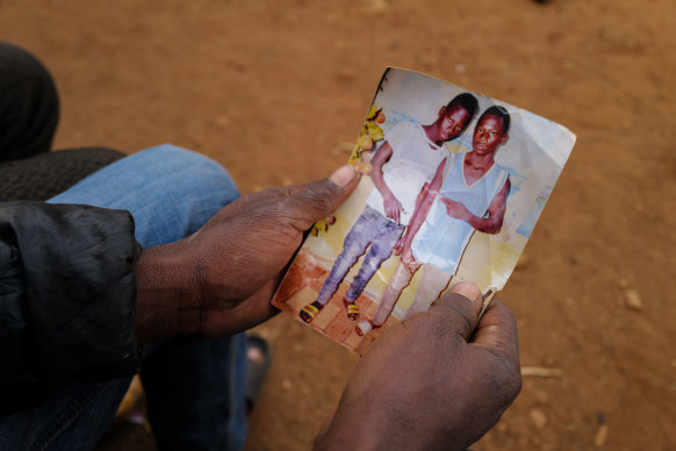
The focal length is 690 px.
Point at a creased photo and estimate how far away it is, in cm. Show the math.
Location: (424, 208)
Opposite edges: (310, 324), (522, 111)
Apparent size = √((522 - 310)² + (324 - 111)²) = 301 px
Real size ≈ 20.0 cm
Depth = focal length × real size / apparent size = 690 × 20.0 / 301 = 45.8 cm
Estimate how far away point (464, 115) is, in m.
0.45
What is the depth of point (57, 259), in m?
0.36
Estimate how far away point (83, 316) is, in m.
0.36
